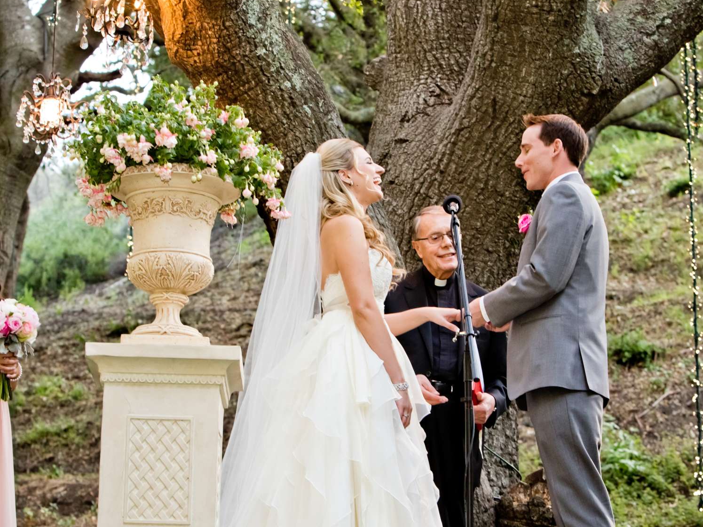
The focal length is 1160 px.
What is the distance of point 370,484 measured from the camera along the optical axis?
4.35 m

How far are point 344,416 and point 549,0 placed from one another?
2711mm

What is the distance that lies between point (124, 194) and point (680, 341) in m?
8.69

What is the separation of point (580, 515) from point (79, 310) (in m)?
12.4

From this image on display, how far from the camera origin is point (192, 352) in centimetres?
484

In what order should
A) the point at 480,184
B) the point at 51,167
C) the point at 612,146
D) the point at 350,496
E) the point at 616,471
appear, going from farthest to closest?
the point at 612,146 > the point at 51,167 > the point at 616,471 > the point at 480,184 > the point at 350,496

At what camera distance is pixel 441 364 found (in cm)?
539

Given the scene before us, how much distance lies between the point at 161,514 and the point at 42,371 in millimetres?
9158

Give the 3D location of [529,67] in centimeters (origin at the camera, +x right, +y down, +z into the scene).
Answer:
(94, -103, 618)

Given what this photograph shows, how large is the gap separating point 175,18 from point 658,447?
6467 mm

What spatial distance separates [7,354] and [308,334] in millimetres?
1219

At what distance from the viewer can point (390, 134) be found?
6793mm

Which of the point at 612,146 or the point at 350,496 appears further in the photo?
the point at 612,146

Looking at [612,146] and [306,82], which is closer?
[306,82]

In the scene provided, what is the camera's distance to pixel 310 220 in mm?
4884

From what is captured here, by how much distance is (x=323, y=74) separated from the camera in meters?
11.7

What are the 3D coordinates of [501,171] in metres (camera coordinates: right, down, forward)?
(0.83, -0.50, 6.42)

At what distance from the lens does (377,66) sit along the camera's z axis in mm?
7706

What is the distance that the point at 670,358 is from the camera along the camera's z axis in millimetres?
12171

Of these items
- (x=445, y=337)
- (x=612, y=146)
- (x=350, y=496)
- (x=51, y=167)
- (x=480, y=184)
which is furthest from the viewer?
(x=612, y=146)

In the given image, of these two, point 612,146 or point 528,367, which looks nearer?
point 528,367

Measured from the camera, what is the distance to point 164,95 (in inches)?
202

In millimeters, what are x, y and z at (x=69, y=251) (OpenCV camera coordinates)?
(-4610, -198, 19009)
